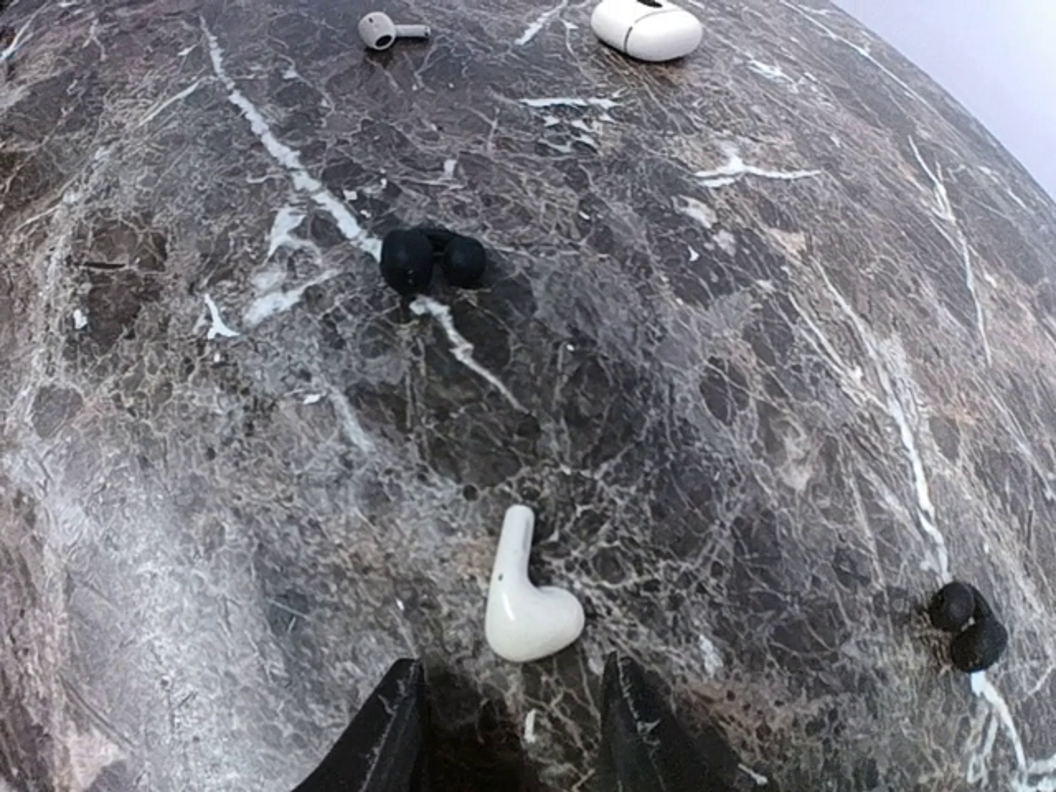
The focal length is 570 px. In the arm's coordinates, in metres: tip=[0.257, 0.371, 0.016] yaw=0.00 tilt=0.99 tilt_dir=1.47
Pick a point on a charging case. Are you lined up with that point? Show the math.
Charging case: pixel (654, 32)
Spot straight below the gripper: (509, 685)
Error right in the image: about 0.061 m
Error up in the image: about 0.245 m
Image right, in the arm's axes = (cos(yaw), sin(yaw)) = (cos(0.00), sin(0.00)) = (1.000, 0.000)
Image up, in the arm's axes = (-sin(yaw), cos(yaw)) = (0.000, 1.000)
Move = error right * image right + error up * image up = 0.061 * (1.000, 0.000) + 0.245 * (0.000, 1.000) = (0.061, 0.245) m
Goal = tip + move = (0.257, 0.371) + (0.061, 0.245) = (0.318, 0.616) m
Distance to move = sqrt(0.061^2 + 0.245^2) = 0.252 m
Lined up (within 0.02 m)? 0.252 >= 0.02, so no
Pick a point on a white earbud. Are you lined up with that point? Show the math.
White earbud: pixel (530, 622)
Spot straight below the gripper: (509, 685)
Error right in the image: about 0.002 m
Error up in the image: about 0.011 m
Image right, in the arm's axes = (cos(yaw), sin(yaw)) = (cos(0.00), sin(0.00)) = (1.000, 0.000)
Image up, in the arm's axes = (-sin(yaw), cos(yaw)) = (0.000, 1.000)
Move = error right * image right + error up * image up = 0.002 * (1.000, 0.000) + 0.011 * (0.000, 1.000) = (0.002, 0.011) m
Goal = tip + move = (0.257, 0.371) + (0.002, 0.011) = (0.259, 0.382) m
Distance to move = sqrt(0.002^2 + 0.011^2) = 0.011 m
Lined up (within 0.02 m)? 0.011 < 0.02, so yes
